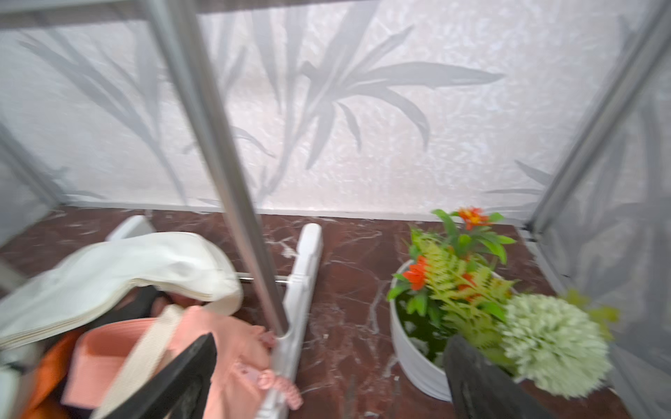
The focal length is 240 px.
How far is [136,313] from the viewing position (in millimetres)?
274

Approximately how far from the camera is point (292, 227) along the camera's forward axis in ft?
1.668

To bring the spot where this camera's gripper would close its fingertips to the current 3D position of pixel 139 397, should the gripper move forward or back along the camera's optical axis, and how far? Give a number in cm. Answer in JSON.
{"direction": "back", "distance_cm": 3.1}

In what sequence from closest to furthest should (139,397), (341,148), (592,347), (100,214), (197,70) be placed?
(139,397), (197,70), (592,347), (341,148), (100,214)

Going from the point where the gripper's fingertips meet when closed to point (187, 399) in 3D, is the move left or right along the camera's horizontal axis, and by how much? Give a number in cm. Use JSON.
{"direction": "left", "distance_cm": 4.8}

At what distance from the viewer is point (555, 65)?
343 mm

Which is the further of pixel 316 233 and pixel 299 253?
pixel 316 233

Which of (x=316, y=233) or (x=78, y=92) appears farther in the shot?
(x=78, y=92)

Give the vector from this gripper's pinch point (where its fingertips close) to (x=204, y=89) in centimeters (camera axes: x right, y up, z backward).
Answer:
(-6.3, 10.8, -2.3)

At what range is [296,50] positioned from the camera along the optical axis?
381 mm

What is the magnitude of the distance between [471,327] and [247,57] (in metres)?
0.463

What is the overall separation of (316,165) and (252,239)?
33.7cm

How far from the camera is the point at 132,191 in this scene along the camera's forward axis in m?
0.620

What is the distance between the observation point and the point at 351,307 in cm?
36.8

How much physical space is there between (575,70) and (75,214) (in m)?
1.050

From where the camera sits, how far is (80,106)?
0.490 metres

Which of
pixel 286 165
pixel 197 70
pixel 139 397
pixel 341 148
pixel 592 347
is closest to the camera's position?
pixel 139 397

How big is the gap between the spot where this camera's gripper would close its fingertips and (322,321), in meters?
0.281

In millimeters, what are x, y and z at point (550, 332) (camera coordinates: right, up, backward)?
(161, -83, -170)

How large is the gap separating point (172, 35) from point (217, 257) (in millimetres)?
350

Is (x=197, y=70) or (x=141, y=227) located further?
(x=141, y=227)

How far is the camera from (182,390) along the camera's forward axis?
0.074 m

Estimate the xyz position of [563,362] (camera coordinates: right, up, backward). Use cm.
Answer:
(16.5, -9.9, -16.4)

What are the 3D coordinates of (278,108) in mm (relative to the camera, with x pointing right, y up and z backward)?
(-93, 179, -440)

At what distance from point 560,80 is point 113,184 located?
953mm

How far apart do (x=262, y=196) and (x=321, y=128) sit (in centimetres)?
22.0

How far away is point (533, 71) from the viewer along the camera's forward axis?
35.1cm
